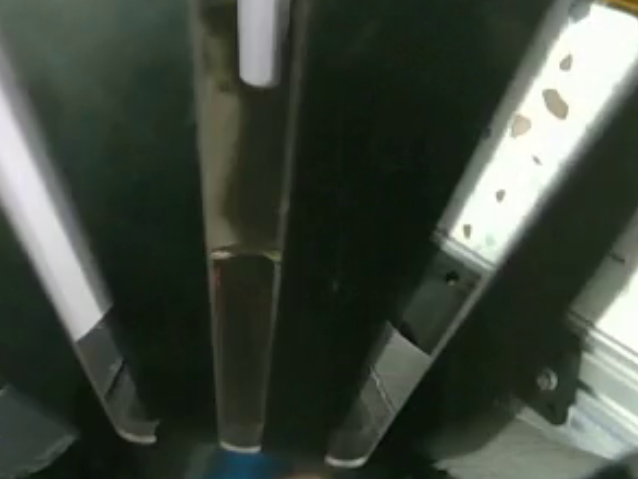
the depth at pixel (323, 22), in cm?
About 5.3 centimetres

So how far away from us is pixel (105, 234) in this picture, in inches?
About 2.6 inches

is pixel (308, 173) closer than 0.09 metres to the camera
Yes

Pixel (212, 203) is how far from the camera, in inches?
About 2.5 inches

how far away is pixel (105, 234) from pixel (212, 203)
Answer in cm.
About 0.9 centimetres

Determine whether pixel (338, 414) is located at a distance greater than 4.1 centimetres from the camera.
Yes

